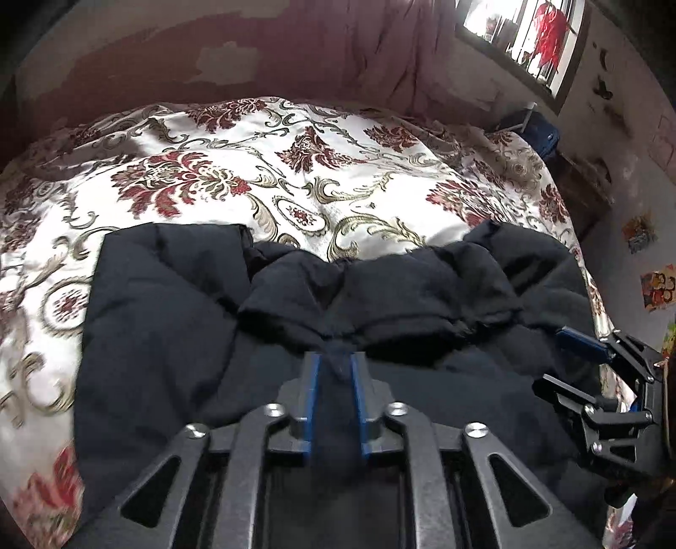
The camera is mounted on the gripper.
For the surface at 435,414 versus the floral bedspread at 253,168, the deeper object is the floral bedspread at 253,168.
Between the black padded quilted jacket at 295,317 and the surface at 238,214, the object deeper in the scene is the surface at 238,214.
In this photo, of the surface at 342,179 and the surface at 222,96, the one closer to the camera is the surface at 342,179.
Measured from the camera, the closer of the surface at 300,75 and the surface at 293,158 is the surface at 293,158.
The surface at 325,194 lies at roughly 334 mm from the camera.
